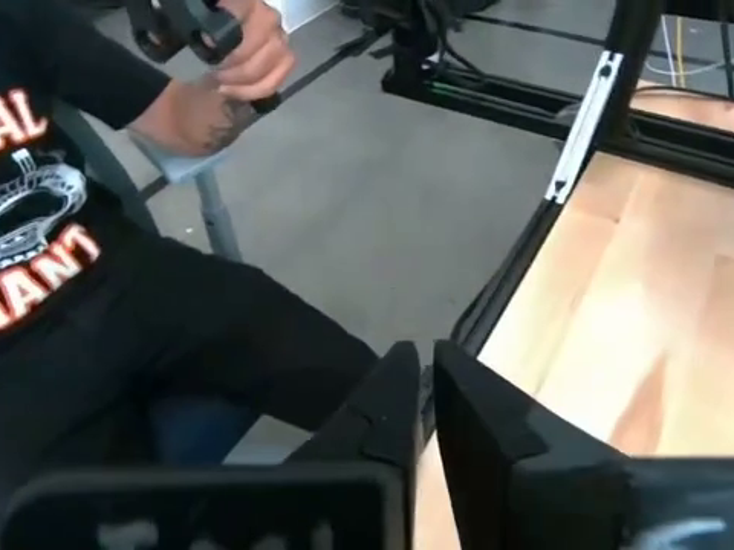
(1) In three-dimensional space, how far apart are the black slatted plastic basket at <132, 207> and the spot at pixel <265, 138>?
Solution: I can't tell, because I don't see any black slatted plastic basket.
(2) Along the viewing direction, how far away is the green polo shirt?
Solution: This image doesn't seem to have a green polo shirt in it.
